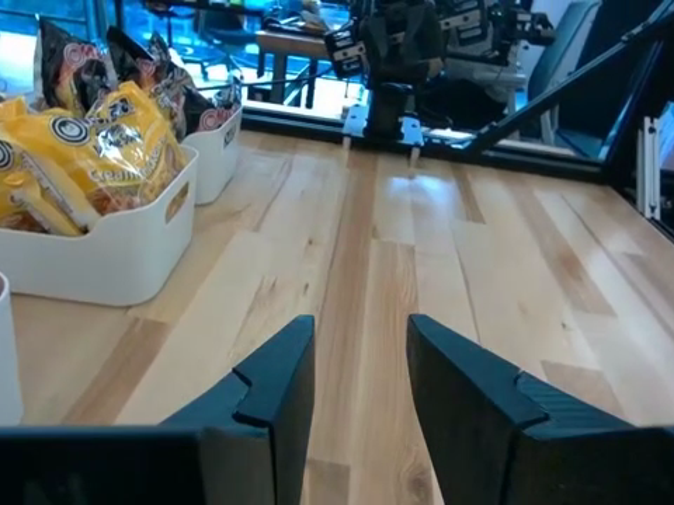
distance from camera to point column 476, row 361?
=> Approximately 8.1 centimetres
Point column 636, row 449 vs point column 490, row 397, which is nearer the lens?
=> Point column 636, row 449
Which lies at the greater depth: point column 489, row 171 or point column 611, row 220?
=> Point column 489, row 171
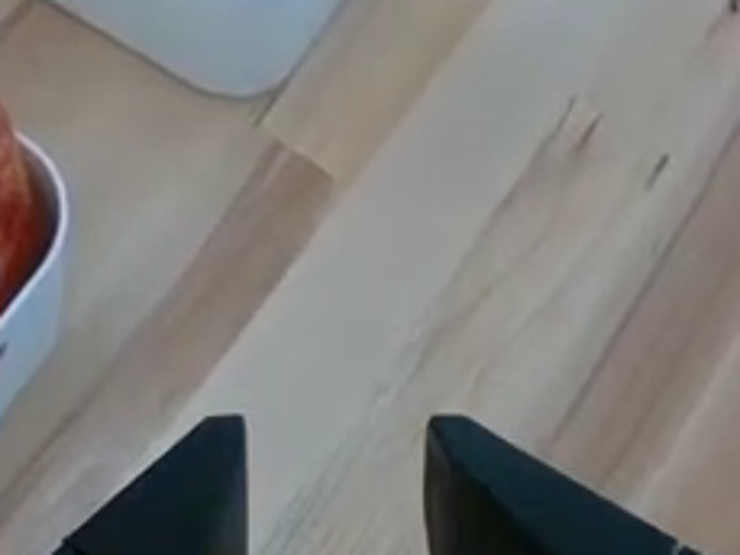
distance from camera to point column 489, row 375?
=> Approximately 34.2 centimetres
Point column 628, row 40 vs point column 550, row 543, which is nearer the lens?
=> Point column 550, row 543
